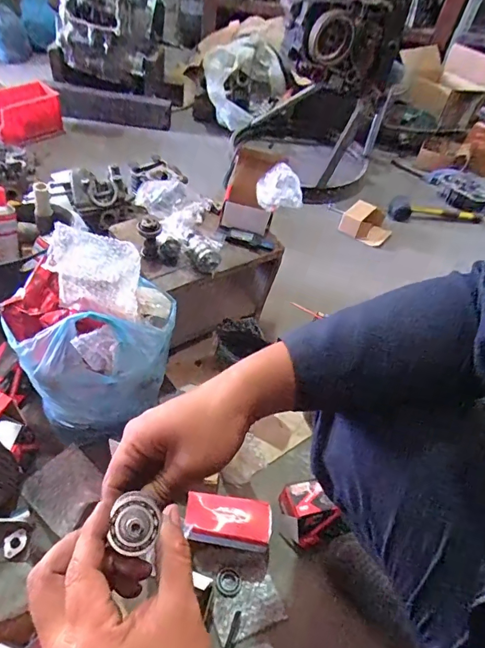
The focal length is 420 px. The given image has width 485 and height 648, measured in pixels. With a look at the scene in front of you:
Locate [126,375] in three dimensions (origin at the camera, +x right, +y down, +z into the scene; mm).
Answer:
(-146, 65, 505)

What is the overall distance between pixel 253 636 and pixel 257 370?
1.495 ft

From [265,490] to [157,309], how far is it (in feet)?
1.170

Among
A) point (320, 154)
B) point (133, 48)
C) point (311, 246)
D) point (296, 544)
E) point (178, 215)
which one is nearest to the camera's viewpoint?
point (296, 544)

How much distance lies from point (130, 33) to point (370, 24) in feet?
2.353

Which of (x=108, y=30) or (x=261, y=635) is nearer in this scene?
(x=261, y=635)

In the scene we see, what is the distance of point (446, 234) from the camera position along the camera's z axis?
53.25 inches

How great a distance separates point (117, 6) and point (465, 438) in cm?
143.1

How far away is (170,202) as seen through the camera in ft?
2.656

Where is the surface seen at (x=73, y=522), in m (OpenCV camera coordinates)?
(-0.248, 0.291, 0.563)

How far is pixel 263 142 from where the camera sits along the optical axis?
1.723m

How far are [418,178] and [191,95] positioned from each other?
2.939 feet

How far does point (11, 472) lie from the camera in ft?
1.822

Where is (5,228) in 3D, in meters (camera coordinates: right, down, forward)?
(-0.440, -0.174, 0.755)

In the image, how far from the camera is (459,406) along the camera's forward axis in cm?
40.1

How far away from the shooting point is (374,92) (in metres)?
1.272

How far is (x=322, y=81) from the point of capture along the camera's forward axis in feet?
4.416

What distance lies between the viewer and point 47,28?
6.517 ft

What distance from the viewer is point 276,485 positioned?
0.694 metres

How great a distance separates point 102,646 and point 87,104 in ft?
5.871

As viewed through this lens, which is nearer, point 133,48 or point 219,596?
point 219,596

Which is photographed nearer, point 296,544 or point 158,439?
point 158,439

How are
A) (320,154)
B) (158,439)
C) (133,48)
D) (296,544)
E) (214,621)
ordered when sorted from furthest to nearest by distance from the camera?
(320,154) → (133,48) → (296,544) → (214,621) → (158,439)
